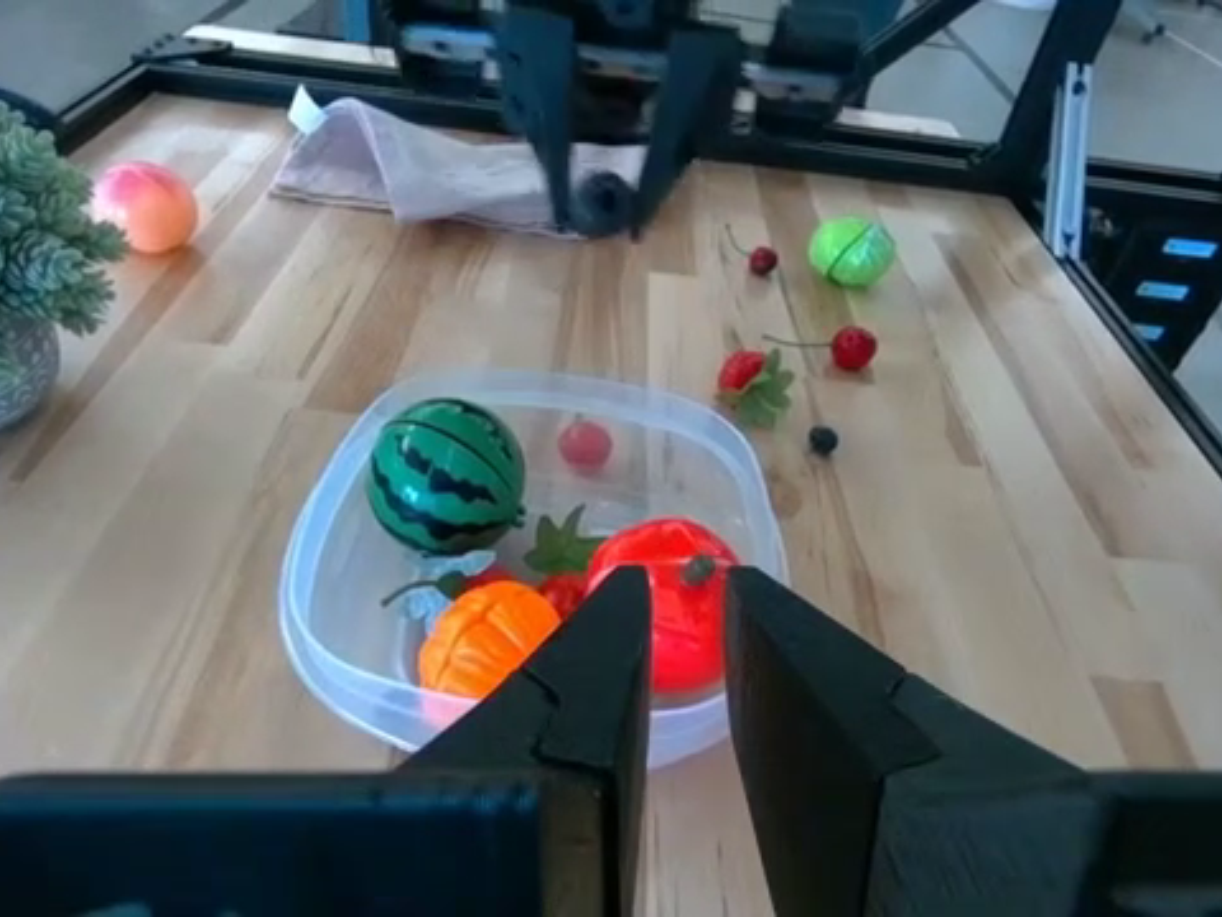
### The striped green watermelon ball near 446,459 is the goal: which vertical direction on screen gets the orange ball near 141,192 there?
down

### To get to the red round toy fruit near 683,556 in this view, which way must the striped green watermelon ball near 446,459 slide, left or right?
right

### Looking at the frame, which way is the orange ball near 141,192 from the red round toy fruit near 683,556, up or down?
up

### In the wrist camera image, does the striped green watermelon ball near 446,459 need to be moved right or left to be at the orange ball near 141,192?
left

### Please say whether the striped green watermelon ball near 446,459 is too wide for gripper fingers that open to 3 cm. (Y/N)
Y

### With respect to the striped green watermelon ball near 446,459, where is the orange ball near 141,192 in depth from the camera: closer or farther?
farther

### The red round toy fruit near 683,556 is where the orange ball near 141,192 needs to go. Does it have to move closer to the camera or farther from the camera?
closer

